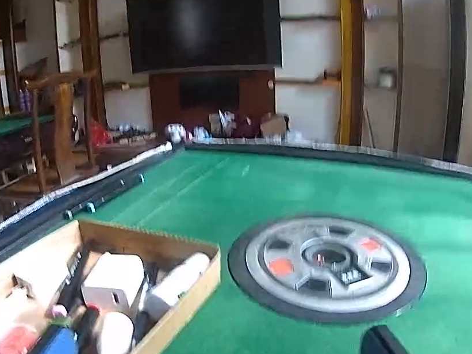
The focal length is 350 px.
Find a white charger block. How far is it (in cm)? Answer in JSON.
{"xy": [114, 280], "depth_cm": 31.8}
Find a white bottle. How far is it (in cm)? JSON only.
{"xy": [177, 285], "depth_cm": 30.0}
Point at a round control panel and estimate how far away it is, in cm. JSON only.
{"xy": [328, 270], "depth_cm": 36.3}
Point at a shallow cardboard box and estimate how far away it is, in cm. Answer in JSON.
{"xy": [158, 241], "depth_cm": 37.4}
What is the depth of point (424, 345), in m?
0.251
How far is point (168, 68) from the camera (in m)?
2.562
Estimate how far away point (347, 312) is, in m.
0.301
